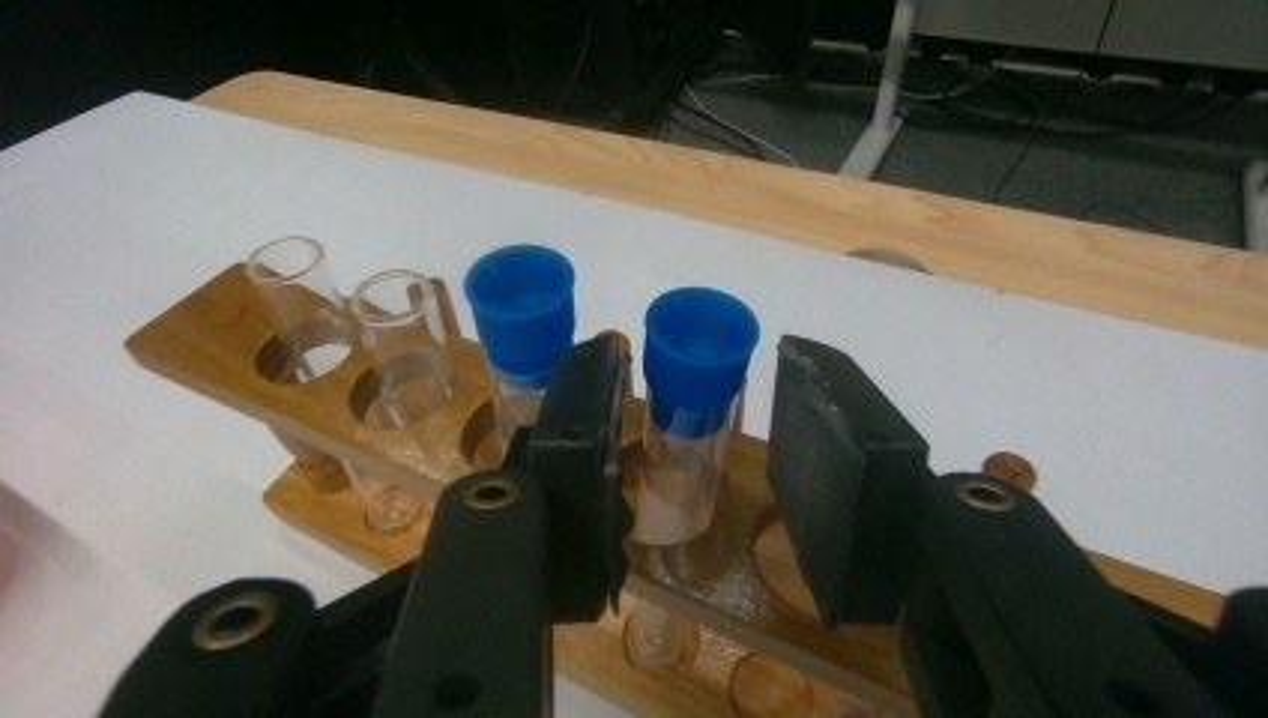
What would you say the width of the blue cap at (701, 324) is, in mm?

approximately 12 millimetres

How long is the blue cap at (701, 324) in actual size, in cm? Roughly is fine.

approximately 2 centimetres

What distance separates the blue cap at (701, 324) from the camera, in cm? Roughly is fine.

approximately 8 centimetres

